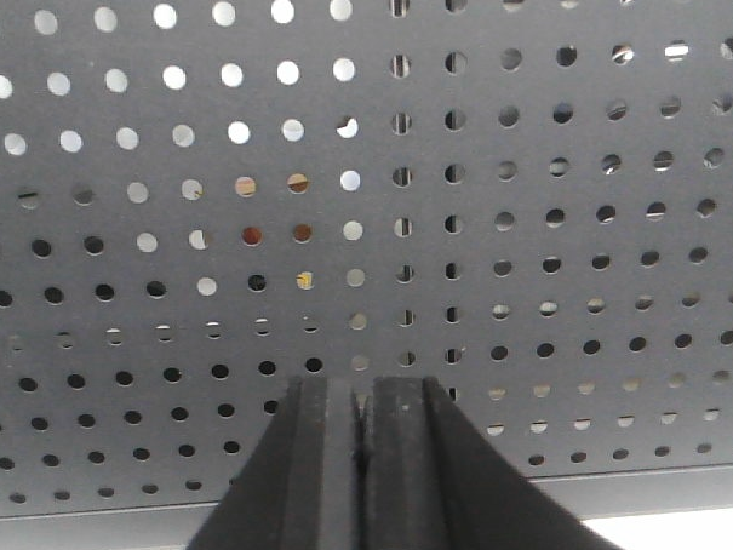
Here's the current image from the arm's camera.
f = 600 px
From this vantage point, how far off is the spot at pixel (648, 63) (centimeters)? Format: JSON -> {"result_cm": 17.0}
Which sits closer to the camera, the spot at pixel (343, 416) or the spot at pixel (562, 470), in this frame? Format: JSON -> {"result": "spot at pixel (343, 416)"}
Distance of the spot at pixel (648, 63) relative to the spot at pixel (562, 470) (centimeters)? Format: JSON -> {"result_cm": 14.2}
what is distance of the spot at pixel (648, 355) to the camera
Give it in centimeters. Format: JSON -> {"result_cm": 20.6}
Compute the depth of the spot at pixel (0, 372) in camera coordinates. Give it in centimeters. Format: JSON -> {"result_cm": 19.3}
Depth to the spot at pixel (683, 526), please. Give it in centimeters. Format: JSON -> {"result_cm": 23.4}
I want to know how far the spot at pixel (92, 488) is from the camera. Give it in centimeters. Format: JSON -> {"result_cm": 21.3}
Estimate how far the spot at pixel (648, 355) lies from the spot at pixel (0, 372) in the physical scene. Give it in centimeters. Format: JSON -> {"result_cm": 21.3}
